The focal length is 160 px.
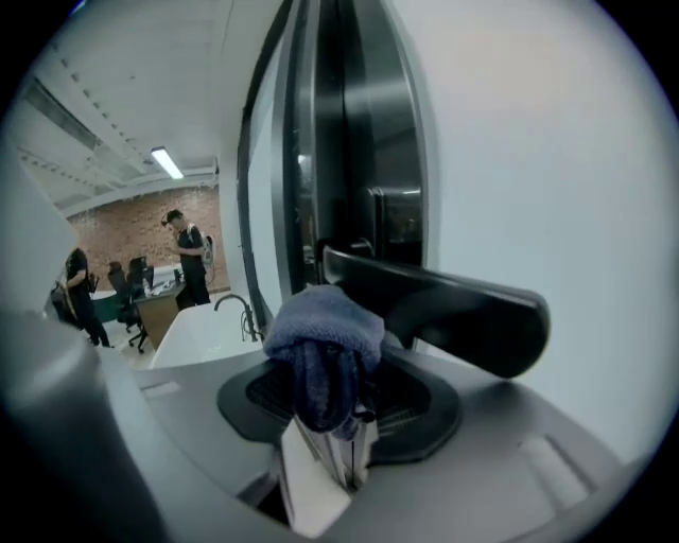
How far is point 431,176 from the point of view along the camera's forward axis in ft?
0.294

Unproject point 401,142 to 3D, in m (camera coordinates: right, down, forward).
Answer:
(0.044, -0.089, 0.093)

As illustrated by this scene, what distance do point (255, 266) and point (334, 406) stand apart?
1698 millimetres

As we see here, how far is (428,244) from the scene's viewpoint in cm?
10.2

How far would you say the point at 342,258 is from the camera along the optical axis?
11.3cm

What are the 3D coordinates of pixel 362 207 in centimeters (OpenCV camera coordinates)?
(1.9, -4.9, 12.8)

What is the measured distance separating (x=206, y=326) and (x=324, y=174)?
184.8 cm

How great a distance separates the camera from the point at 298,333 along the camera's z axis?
75 mm

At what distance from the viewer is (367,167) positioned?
0.392 ft

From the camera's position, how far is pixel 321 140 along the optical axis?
0.402 ft

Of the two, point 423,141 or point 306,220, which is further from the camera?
point 306,220

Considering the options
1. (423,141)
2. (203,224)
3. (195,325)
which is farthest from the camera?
(203,224)

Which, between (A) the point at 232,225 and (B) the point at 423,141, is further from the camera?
(A) the point at 232,225

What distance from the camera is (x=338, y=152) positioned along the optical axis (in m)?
0.129

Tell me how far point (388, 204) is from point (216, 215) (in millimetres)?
4002

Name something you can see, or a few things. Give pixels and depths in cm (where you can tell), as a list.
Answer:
- glass [541, 137]
- cloth [320, 342]: 7.8 cm
- handle [450, 310]

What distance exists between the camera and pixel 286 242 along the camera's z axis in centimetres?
17.0

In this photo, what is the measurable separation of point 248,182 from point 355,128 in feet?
5.554
